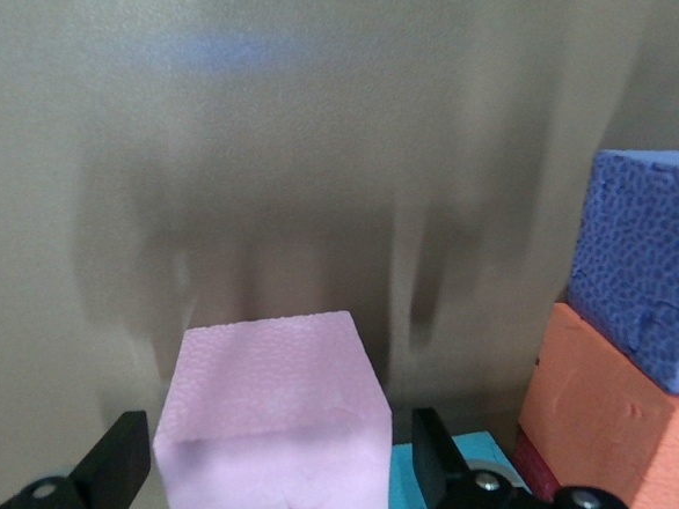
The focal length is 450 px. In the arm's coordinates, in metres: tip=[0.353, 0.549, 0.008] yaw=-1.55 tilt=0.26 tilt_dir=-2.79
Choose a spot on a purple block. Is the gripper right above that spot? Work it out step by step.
Purple block: at (633, 262)
Where the gripper would land: (280, 389)
Offset right in the picture ≈ 0.113 m
Offset up in the picture ≈ 0.060 m
Picture right, in the arm's axes = (cos(yaw), sin(yaw)) = (cos(-1.55), sin(-1.55)) = (0.021, -1.000)
Picture up, in the arm's axes = (-sin(yaw), cos(yaw)) = (1.000, 0.021)
Move = offset right × picture right + offset up × picture up = 0.113 × (0.021, -1.000) + 0.060 × (1.000, 0.021) = (0.062, -0.112) m
Target = tip + move = (0.353, 0.549) + (0.062, -0.112) = (0.415, 0.437) m
Length of the move = √(0.062² + (-0.112)²) = 0.128 m
Lined up (within 0.02 m)? 0.128 ≥ 0.02, so no
